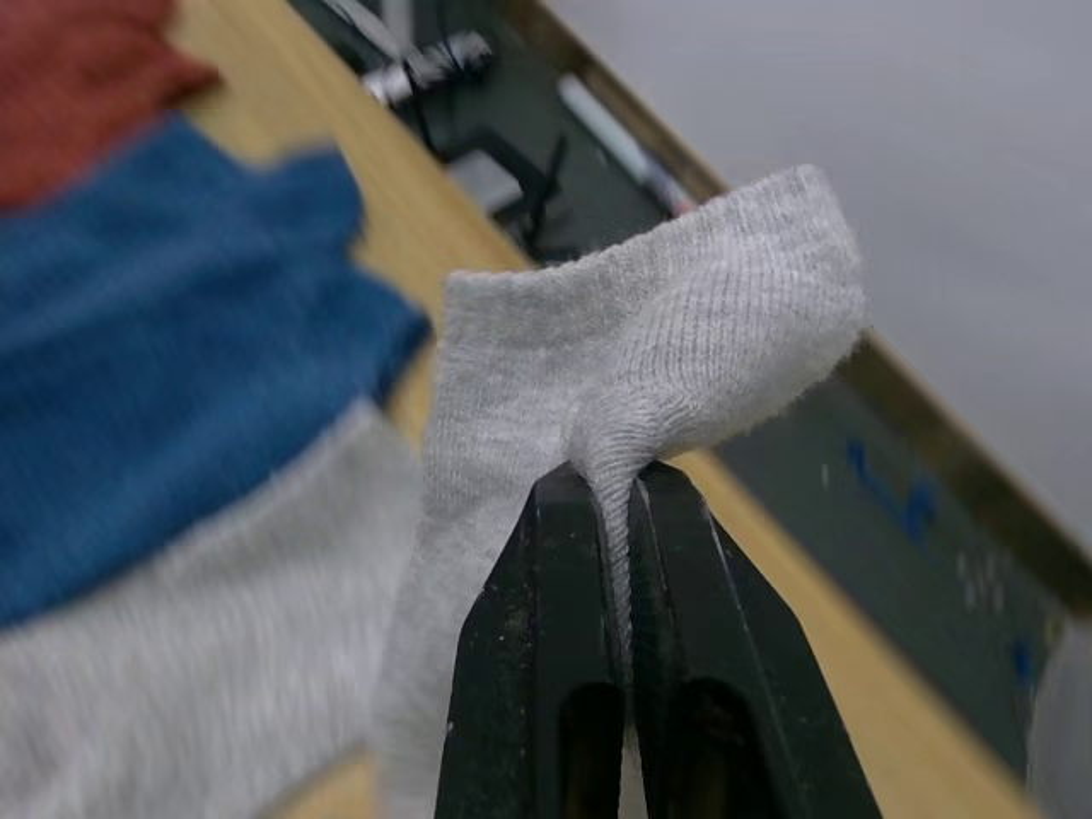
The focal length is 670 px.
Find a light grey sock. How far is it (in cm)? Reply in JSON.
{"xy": [183, 695], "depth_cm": 17.9}
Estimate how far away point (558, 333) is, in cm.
12.0
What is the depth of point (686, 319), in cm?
9.7
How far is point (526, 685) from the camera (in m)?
0.060
